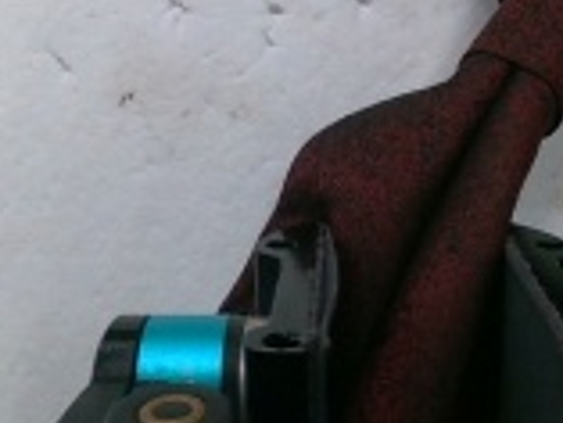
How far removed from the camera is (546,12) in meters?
0.096

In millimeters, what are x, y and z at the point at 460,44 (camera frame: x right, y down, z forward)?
(29, -26, 124)

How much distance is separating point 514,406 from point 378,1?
0.071 metres

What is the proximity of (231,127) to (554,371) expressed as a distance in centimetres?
6.8

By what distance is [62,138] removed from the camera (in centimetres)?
12.7

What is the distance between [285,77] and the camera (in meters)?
0.125

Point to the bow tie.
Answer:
(525,51)

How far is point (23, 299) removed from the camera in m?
0.120

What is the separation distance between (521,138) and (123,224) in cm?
6.2

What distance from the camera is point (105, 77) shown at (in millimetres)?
129

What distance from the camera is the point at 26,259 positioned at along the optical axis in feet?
0.400

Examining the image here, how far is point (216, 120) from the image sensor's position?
0.409 ft

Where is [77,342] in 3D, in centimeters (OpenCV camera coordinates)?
(-3.0, 2.0, 11.8)

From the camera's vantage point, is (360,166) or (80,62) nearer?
(360,166)

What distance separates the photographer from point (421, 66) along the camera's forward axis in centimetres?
12.3

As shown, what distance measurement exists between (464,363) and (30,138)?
7.8cm

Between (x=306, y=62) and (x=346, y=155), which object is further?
(x=306, y=62)
